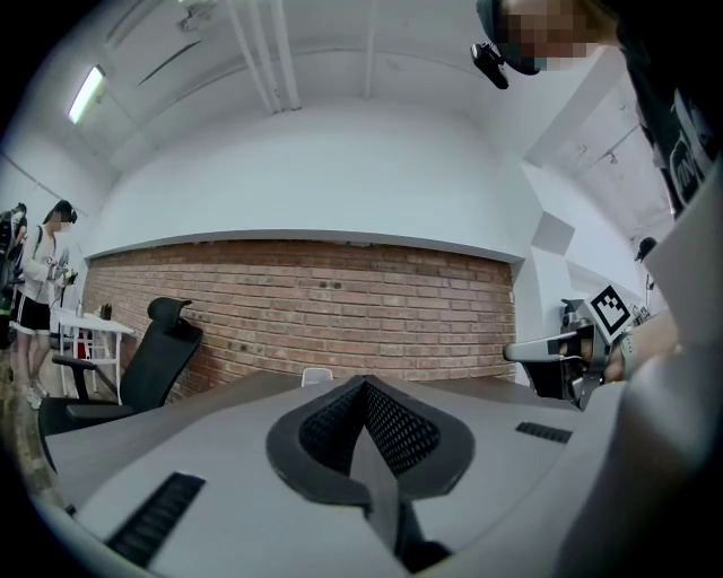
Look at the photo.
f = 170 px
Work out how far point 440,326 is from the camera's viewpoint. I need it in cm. 82.0
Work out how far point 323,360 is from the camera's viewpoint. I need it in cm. 76.3
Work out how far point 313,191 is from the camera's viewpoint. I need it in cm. 82.1
